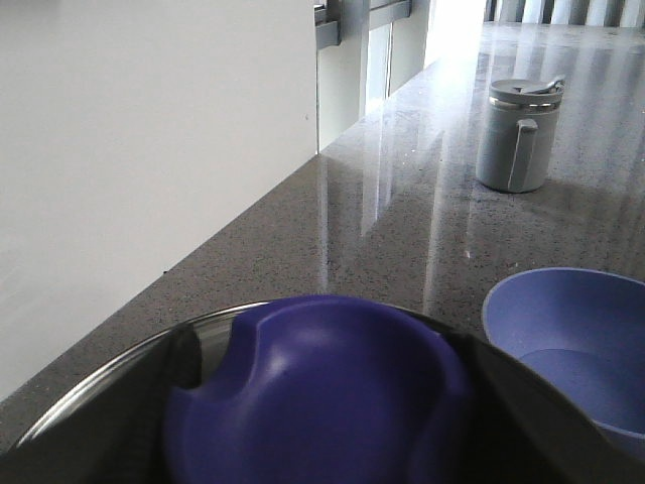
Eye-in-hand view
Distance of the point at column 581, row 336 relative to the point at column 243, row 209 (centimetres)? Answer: 36.4 cm.
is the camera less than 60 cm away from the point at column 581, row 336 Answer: Yes.
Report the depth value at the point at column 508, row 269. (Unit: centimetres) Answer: 47.7 cm.
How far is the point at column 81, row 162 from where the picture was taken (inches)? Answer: 14.0 in.
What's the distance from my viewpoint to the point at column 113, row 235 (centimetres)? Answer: 39.8 cm.
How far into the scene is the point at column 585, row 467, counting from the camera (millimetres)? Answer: 61 mm.
